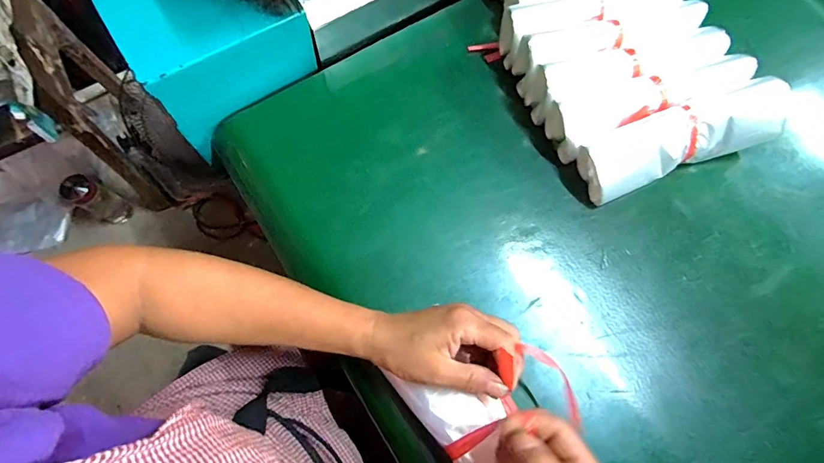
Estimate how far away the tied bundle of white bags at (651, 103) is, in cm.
44.5
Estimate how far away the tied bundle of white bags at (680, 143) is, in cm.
43.6
